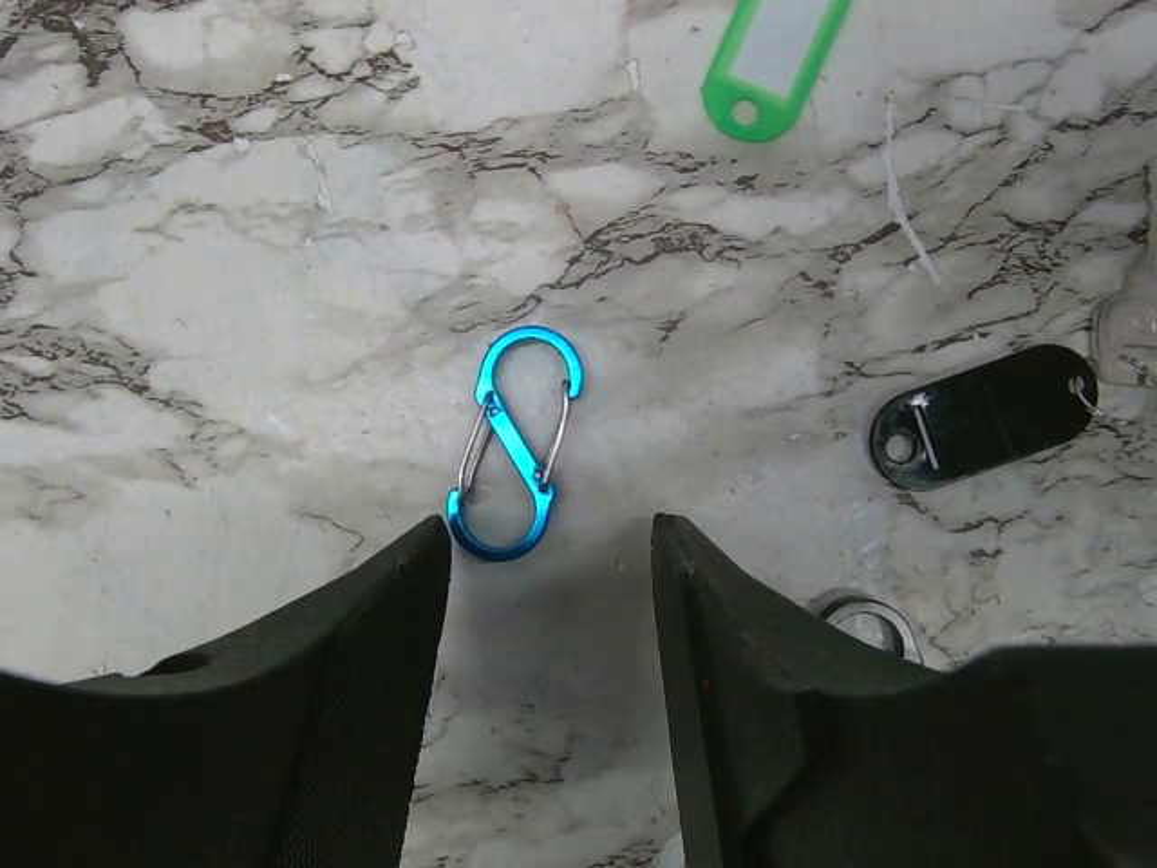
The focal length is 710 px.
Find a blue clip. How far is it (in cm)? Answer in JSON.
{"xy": [492, 407], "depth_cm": 15.5}
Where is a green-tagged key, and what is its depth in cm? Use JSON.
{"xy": [778, 40], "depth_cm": 15.5}
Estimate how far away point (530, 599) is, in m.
0.157
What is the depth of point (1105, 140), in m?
0.153
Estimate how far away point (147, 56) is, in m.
0.160
